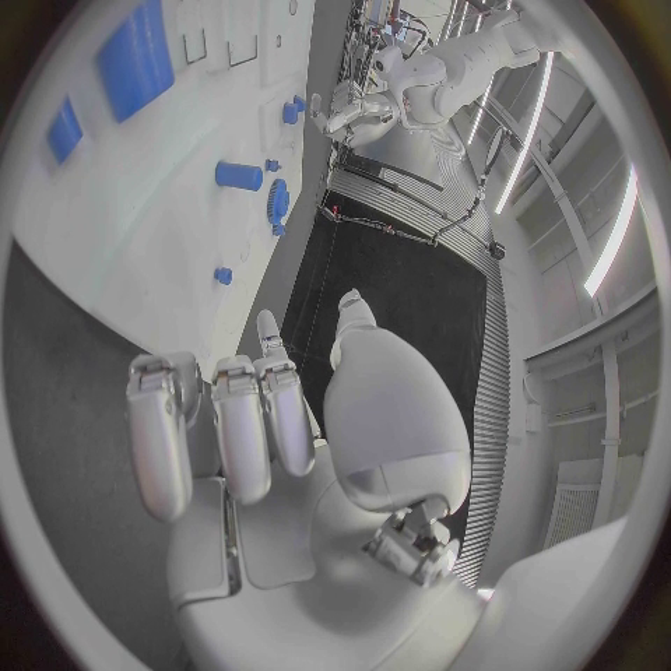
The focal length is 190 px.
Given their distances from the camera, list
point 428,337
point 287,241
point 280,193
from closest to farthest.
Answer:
point 280,193, point 287,241, point 428,337

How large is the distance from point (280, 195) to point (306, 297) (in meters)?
0.717

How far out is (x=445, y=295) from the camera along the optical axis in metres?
1.056

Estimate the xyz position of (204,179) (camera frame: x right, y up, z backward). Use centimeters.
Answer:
(-9.3, 9.3, -10.3)

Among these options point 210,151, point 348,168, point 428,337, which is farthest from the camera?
point 428,337

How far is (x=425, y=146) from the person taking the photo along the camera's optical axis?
63.6 cm

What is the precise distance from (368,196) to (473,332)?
988 mm

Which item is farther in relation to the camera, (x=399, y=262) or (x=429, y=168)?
(x=399, y=262)

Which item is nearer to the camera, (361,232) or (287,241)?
(287,241)

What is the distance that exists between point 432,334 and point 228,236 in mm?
1097

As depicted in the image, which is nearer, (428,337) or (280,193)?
(280,193)

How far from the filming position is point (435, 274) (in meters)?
1.071

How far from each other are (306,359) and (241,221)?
76.5 centimetres

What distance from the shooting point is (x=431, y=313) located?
1025 mm

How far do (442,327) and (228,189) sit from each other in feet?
3.848

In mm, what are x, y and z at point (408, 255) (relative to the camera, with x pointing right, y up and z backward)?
(489, 401, -1071)

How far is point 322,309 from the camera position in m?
0.973

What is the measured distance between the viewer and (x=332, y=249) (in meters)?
1.030

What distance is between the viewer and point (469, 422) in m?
0.948

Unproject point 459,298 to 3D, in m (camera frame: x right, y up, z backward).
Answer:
(0.853, 0.197, -1.067)

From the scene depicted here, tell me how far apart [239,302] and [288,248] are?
251 mm

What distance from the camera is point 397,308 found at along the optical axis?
3.318 feet

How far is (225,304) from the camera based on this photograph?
21.2 centimetres
